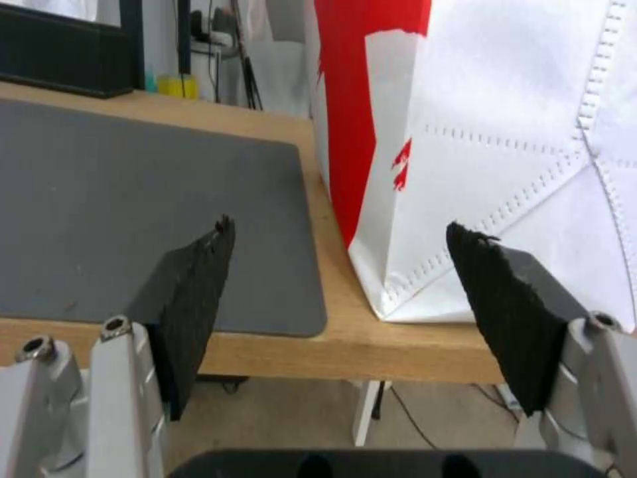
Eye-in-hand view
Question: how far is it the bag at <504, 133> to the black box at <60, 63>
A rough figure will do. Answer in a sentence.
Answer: The distance of the bag at <504, 133> from the black box at <60, 63> is about 700 mm.

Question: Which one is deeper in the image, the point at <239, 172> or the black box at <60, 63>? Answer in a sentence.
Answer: Comparing how far the black box at <60, 63> and the point at <239, 172> are from the camera, the farther is the black box at <60, 63>.

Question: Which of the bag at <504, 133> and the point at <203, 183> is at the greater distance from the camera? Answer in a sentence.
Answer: Of the two, the bag at <504, 133> and the point at <203, 183>, the farther is the point at <203, 183>.

